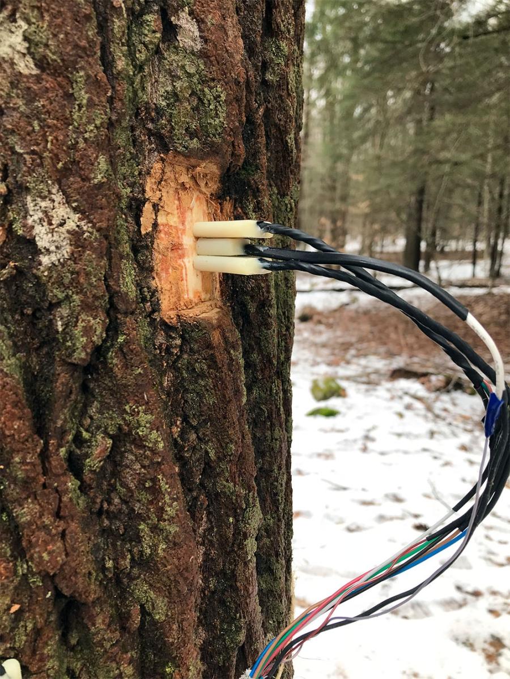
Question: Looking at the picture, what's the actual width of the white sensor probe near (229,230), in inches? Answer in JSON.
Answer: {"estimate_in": 0.4}

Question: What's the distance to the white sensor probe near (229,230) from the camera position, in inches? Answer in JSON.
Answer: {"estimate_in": 10.2}

